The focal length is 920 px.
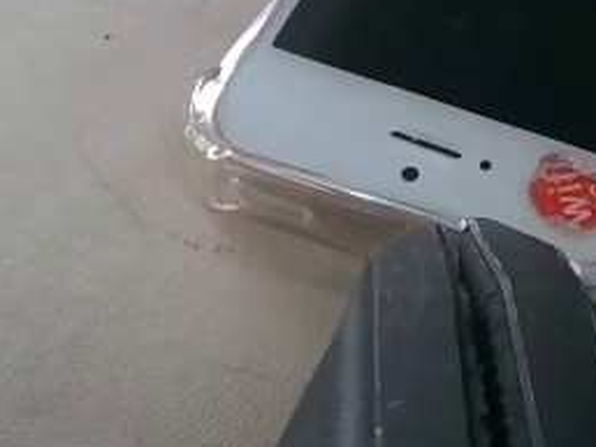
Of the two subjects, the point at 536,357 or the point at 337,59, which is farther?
the point at 337,59

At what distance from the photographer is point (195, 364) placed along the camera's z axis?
0.345 ft

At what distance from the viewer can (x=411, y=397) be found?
2.59 inches

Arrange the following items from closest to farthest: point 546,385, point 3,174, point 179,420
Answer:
point 546,385 < point 179,420 < point 3,174

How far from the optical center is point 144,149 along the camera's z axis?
0.423 ft

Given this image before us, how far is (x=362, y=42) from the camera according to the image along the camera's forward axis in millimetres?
120

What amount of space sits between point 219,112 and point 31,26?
45 millimetres

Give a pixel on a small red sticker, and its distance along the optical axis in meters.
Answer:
(576, 195), 0.109 meters

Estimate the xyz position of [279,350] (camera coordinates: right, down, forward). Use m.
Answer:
(-0.002, 0.015, 0.106)

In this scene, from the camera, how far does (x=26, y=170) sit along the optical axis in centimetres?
12.6

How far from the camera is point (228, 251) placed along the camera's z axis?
0.116 meters

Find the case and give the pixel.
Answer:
(235, 170)

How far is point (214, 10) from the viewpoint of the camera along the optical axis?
0.149 meters

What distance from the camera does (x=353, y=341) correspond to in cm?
7.7

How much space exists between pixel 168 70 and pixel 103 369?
2.07 inches

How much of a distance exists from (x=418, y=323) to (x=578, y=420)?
1.7 centimetres

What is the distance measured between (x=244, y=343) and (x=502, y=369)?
44mm

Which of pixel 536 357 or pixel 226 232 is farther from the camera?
pixel 226 232

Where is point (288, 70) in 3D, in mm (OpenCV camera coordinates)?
(-1, -20, 120)
